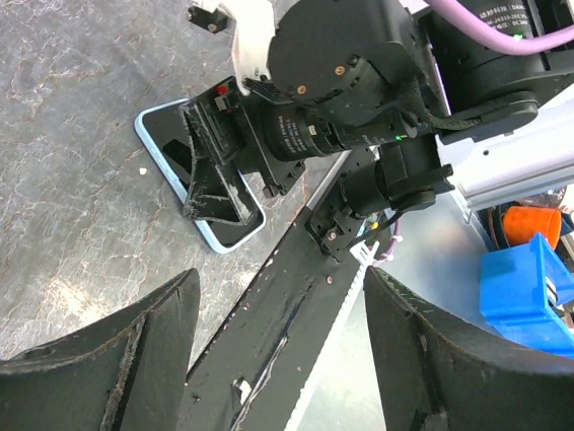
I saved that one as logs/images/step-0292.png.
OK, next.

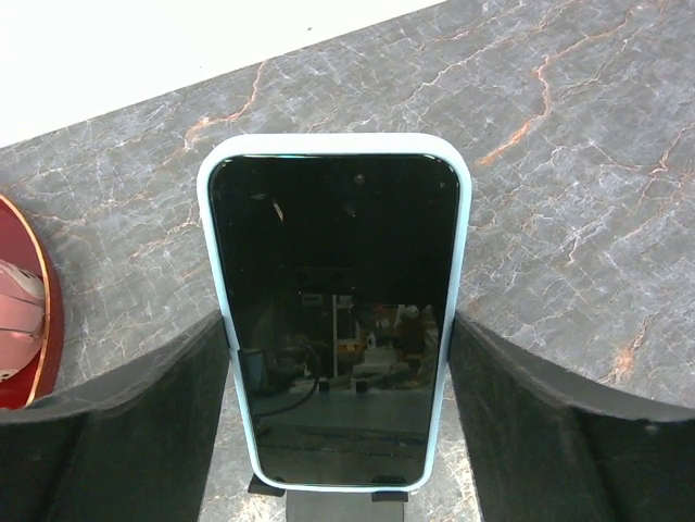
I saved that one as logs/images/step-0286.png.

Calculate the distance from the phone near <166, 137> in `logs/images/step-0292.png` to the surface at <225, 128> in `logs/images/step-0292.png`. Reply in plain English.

Roughly 10.9 cm.

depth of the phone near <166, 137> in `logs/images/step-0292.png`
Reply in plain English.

37.5 cm or so.

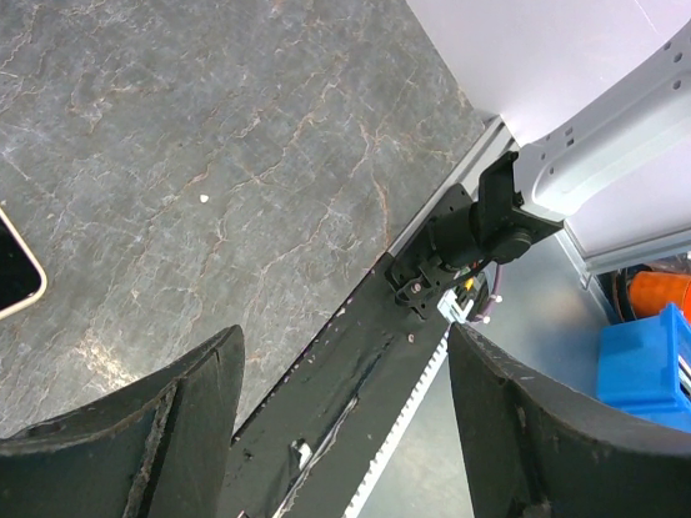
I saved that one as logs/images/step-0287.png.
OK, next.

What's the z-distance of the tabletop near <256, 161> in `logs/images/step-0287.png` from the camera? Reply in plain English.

The tabletop near <256, 161> in `logs/images/step-0287.png` sits about 44.4 cm away.

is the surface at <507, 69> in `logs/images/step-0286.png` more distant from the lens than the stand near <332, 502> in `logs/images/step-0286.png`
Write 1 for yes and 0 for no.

1

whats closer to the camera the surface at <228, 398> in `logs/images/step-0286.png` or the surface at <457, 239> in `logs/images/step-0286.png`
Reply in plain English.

the surface at <457, 239> in `logs/images/step-0286.png`

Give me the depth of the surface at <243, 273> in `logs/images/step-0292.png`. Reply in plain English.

Maybe 40.1 cm.

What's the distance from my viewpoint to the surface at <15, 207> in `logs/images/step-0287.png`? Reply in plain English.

31.2 cm or so.

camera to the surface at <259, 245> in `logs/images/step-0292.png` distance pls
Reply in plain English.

Maybe 42.4 cm.

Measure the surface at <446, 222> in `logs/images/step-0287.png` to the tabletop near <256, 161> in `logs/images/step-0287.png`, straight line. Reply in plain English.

It comes to 21.6 cm.

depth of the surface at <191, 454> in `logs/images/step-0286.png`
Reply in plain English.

Looks like 10.7 cm.

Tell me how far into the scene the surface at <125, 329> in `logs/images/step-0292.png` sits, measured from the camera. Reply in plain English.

Approximately 8.9 cm.

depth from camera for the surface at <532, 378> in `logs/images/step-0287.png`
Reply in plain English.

Its depth is about 9.7 cm.

